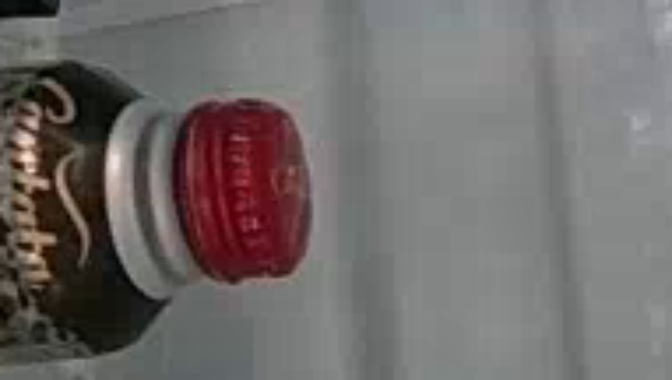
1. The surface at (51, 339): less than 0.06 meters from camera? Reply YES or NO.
NO
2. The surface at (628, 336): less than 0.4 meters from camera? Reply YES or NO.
YES
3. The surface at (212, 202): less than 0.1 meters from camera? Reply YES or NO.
NO
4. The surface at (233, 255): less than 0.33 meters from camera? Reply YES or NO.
YES
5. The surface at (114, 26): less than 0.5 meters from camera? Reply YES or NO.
YES
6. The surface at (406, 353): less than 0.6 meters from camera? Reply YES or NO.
YES
